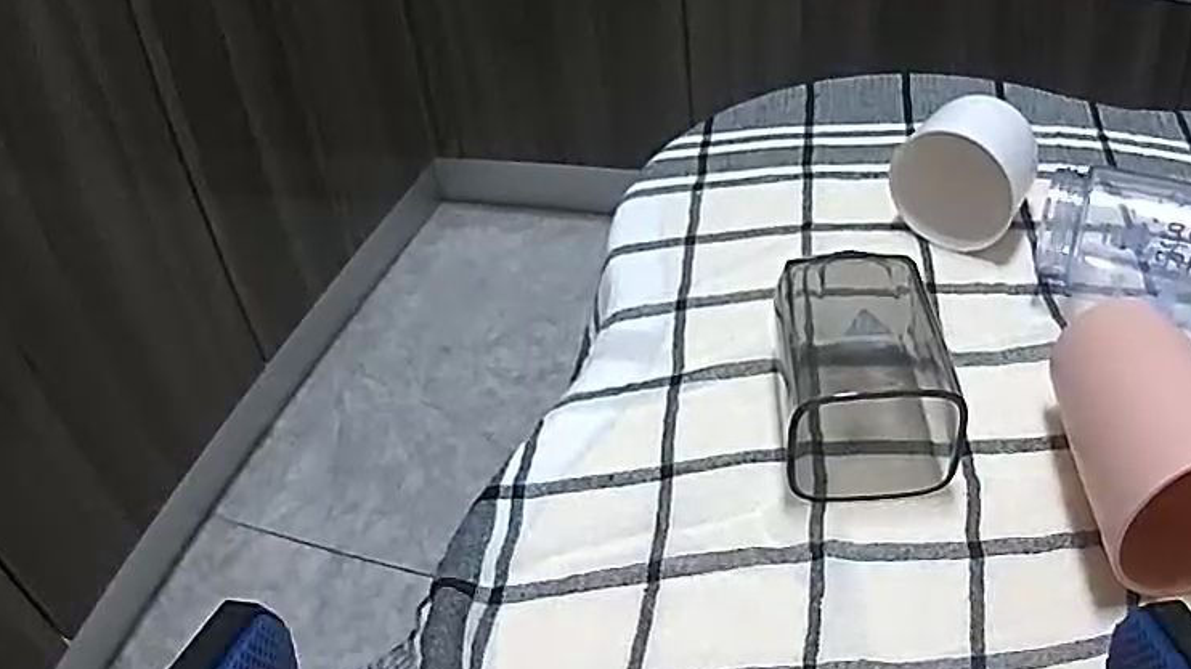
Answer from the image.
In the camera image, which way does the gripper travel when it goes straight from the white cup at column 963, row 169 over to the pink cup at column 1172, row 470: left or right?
right
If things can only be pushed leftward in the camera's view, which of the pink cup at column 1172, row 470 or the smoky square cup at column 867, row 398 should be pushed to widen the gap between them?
the smoky square cup
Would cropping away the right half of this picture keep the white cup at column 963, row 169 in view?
no
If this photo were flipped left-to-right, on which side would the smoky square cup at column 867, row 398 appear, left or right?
left
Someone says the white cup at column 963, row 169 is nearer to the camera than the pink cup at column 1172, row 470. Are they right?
no
